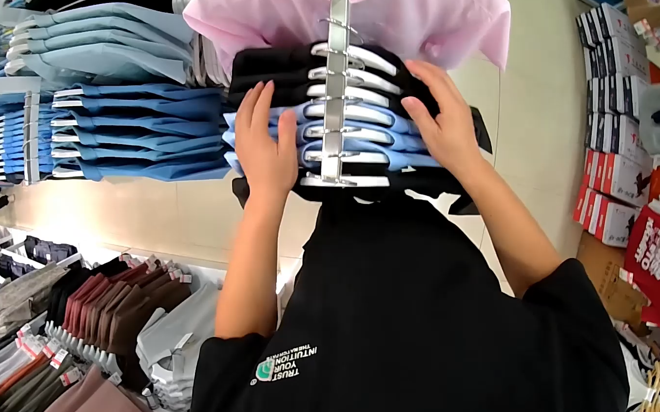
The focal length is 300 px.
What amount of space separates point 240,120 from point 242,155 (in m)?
0.050

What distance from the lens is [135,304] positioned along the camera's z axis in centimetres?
109.1

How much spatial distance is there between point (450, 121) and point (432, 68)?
7.2 centimetres

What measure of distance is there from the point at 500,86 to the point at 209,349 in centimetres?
165.1

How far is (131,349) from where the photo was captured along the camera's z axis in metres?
0.970

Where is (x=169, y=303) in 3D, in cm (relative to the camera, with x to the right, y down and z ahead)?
(-79.6, 46.3, 127.3)

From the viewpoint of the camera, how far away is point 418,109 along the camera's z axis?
0.352 meters

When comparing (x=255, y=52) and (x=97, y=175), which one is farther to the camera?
(x=97, y=175)

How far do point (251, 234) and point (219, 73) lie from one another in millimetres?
464

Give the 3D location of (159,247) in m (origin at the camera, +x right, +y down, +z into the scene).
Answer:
(-1.118, 0.245, 1.733)

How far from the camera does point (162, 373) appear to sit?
847 mm

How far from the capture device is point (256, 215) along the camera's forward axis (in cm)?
39.2

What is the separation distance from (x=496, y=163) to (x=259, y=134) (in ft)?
4.429

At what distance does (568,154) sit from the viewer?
1248 mm

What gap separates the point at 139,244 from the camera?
1.769 m

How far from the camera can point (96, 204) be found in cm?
182.9

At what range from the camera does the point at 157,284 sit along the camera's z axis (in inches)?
52.34

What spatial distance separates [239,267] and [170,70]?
459 millimetres

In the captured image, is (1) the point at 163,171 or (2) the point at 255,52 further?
(1) the point at 163,171

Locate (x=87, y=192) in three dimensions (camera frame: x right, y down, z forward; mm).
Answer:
(-1942, -189, 1838)
